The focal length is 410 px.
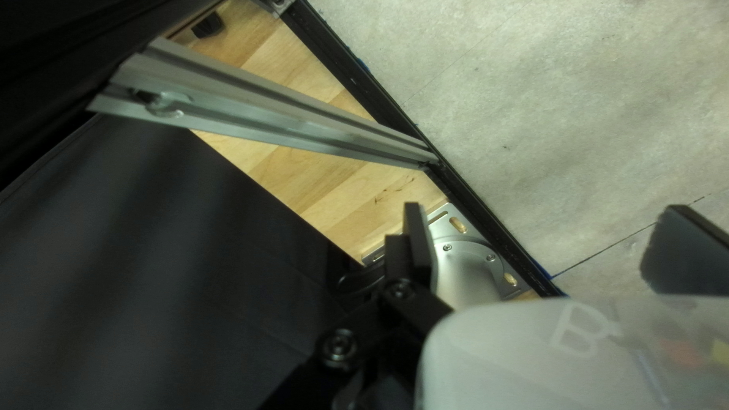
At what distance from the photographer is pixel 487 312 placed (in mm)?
79

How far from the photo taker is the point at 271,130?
18.3 cm

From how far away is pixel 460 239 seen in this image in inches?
18.07

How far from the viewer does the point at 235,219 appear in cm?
47.4

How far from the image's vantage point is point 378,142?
0.854 ft

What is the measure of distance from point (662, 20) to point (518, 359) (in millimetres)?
381

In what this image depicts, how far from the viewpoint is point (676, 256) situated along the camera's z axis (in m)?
0.135

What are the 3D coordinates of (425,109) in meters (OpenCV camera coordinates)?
(0.055, -0.087, 0.369)

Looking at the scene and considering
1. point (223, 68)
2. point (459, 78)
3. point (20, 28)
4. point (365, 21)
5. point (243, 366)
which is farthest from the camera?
point (243, 366)

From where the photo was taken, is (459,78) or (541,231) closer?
(459,78)

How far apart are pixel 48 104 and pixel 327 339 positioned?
0.279 ft

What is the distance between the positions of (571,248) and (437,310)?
447 mm

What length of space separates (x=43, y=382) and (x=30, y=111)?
1.024 ft

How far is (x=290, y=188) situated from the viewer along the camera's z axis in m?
0.417

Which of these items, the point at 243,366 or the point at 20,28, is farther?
the point at 243,366

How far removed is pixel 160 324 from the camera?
0.386 meters

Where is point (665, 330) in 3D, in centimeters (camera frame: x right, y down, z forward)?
(5.5, 2.3, 7.4)
